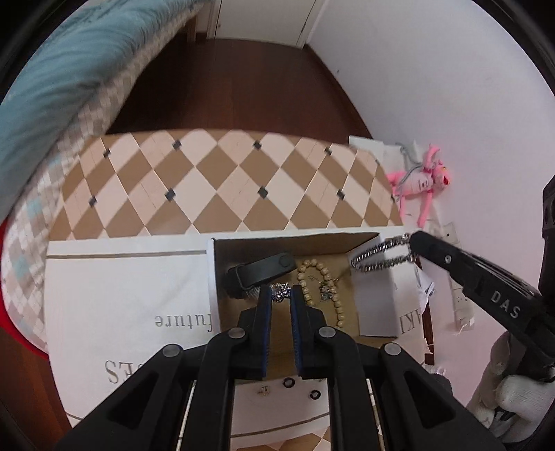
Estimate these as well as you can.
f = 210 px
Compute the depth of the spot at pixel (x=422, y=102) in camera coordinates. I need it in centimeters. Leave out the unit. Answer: 63.0
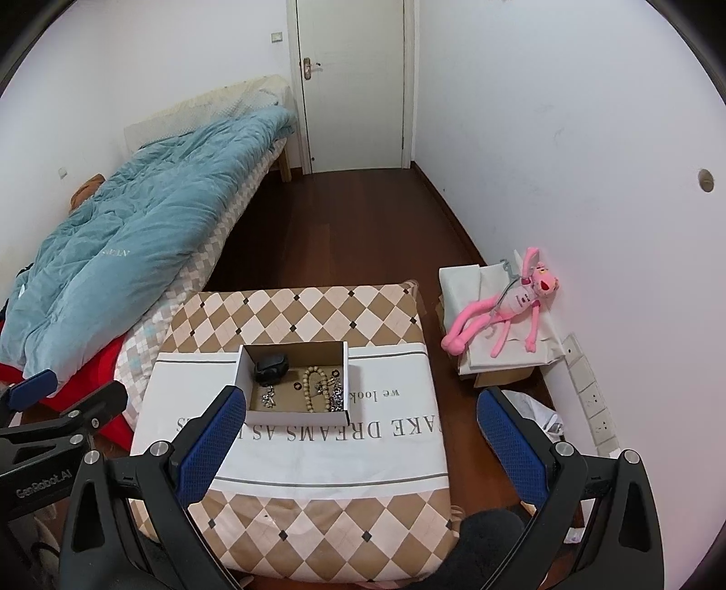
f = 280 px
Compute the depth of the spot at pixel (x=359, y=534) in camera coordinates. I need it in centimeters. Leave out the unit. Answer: 29.9
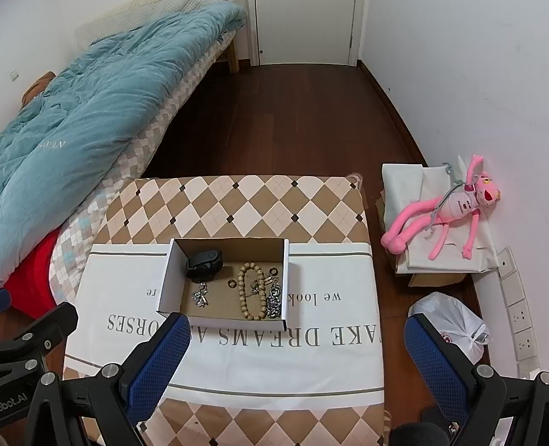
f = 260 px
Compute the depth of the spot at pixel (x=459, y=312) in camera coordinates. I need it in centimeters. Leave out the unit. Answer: 59.2
